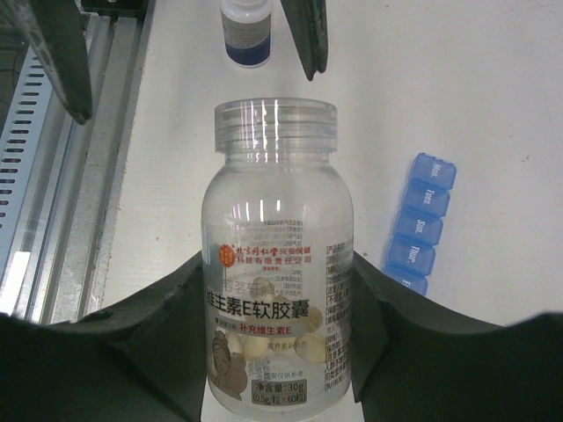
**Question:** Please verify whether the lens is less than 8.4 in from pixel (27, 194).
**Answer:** No.

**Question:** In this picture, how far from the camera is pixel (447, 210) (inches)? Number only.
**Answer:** 13.1

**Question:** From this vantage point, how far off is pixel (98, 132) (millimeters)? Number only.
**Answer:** 343

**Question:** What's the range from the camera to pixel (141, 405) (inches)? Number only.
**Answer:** 2.8

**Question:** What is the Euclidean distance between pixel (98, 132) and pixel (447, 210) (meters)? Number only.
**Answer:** 0.356

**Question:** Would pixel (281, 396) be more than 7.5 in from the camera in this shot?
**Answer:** No.

